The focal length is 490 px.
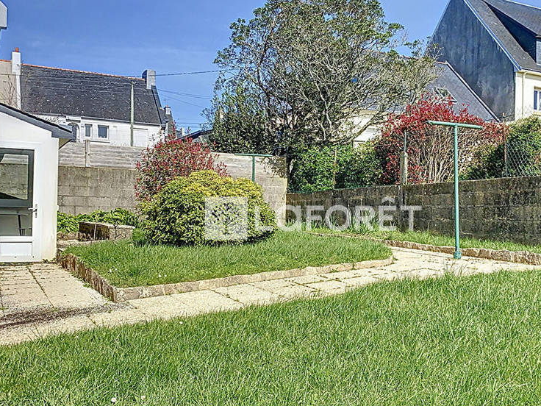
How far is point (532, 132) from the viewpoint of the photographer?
8.05 meters

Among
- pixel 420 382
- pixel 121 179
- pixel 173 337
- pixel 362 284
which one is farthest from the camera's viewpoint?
pixel 121 179

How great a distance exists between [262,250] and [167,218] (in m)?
1.61

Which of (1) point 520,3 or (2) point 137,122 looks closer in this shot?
(1) point 520,3

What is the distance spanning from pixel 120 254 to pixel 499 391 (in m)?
4.96

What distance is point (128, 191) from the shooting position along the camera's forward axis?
42.0 feet

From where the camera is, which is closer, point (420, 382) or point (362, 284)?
point (420, 382)

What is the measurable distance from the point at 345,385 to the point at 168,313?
217 centimetres

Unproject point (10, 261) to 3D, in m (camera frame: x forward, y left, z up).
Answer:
(7.94, 3.98, -0.91)

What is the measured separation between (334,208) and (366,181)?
1136 mm

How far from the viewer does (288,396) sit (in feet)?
7.04

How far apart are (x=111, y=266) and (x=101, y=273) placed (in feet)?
0.79

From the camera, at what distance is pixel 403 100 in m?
15.8

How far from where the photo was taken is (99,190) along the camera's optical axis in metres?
12.6

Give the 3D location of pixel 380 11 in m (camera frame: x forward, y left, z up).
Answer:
(14.87, -3.35, 5.81)

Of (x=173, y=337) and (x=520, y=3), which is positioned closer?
(x=173, y=337)

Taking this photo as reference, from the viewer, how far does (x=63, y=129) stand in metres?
8.38

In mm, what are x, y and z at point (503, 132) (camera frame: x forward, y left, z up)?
(8701, -4252, 1286)

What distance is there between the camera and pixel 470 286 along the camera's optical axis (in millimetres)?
4102

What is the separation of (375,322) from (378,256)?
3.27 metres

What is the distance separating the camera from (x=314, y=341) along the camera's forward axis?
9.56 ft

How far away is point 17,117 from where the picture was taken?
800 cm

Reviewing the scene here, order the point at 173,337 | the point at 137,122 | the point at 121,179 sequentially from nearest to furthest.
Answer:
the point at 173,337, the point at 121,179, the point at 137,122
